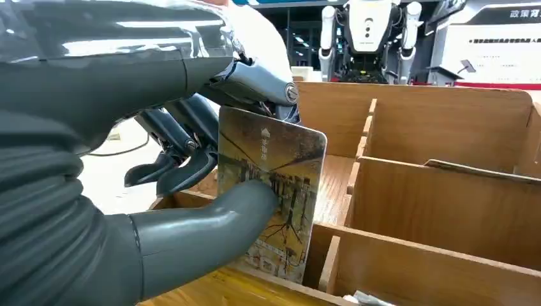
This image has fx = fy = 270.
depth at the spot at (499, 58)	5.52 m
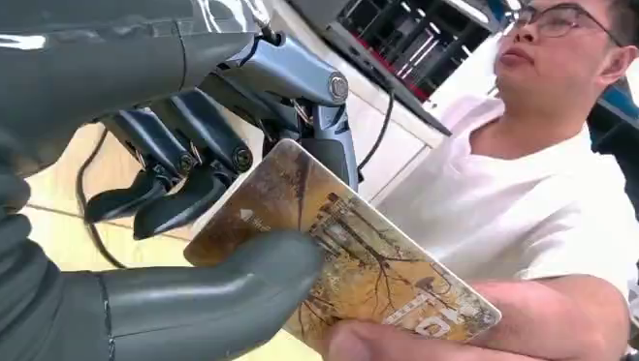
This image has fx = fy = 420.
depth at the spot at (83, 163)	0.42 m
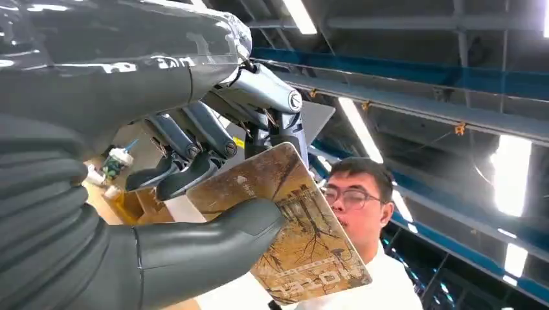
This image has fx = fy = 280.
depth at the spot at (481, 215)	3.38 m
